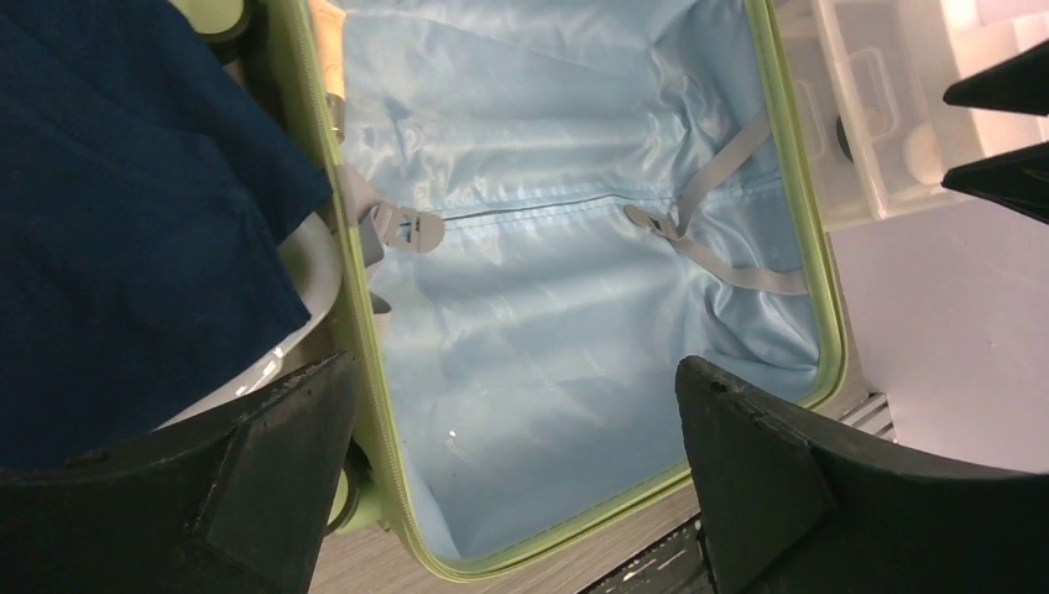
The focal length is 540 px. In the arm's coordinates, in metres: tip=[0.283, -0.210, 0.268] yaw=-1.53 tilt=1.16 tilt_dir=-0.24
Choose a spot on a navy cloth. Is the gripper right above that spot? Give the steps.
Navy cloth: pixel (162, 186)
Where the gripper would land: (375, 385)
Offset right in the image: about -0.098 m
Offset up in the image: about 0.085 m
Image right, in the arm's axes = (cos(yaw), sin(yaw)) = (cos(-1.53), sin(-1.53)) = (0.041, -0.999)
Image up, in the arm's axes = (-sin(yaw), cos(yaw)) = (0.999, 0.041)
Move = offset right * image right + offset up * image up = -0.098 * (0.041, -0.999) + 0.085 * (0.999, 0.041) = (0.081, 0.101) m
New position = tip + move = (0.283, -0.210) + (0.081, 0.101) = (0.364, -0.109) m
Length of the move = sqrt(0.081^2 + 0.101^2) = 0.129 m
Lined up (within 0.02 m)? 0.129 >= 0.02, so no
